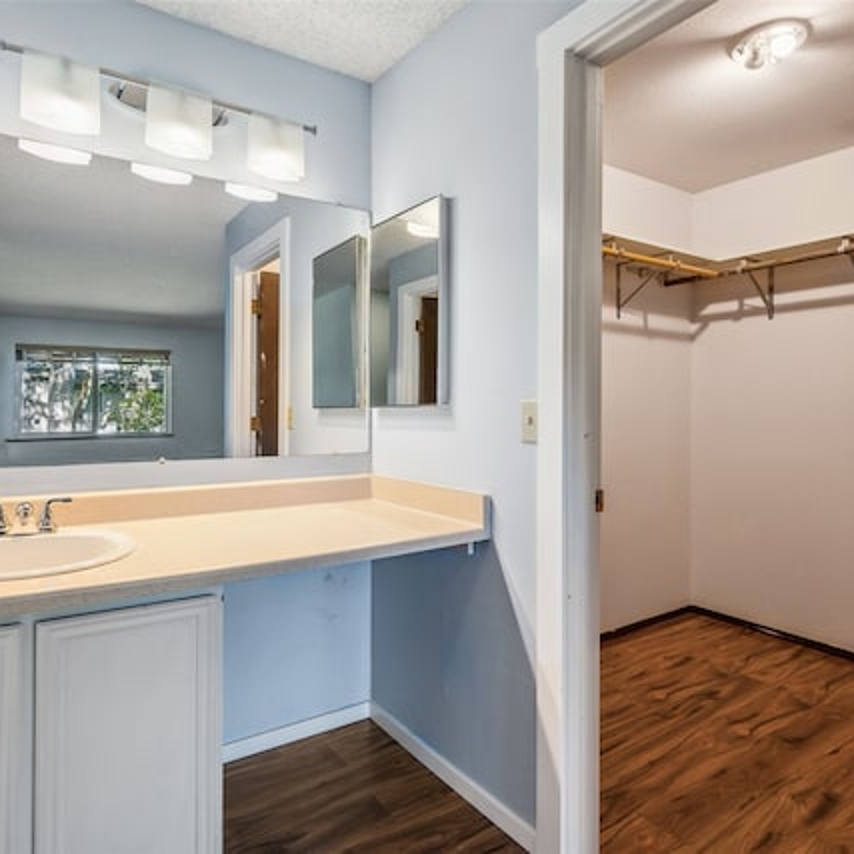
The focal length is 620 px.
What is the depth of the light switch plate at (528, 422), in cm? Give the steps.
Edges: (528, 400), (529, 444)
True span ~ 11.1 cm
Apparent span = sqrt((529 - 528)**2 + (444 - 400)**2) = 44 px
Depth = focal length * true span / apparent span = 620 * 11.1 / 44 = 156.4 cm
